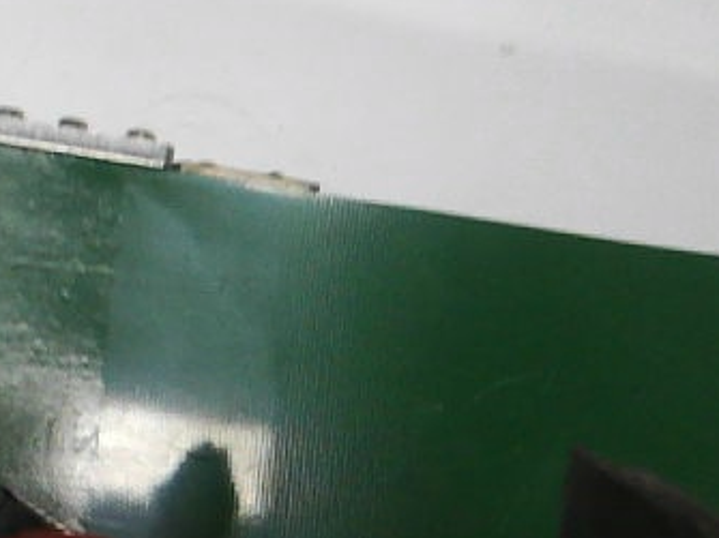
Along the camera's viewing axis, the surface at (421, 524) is 22.6 cm out.
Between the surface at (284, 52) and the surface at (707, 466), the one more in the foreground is the surface at (707, 466).
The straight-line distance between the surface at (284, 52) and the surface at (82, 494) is 15.0 cm.
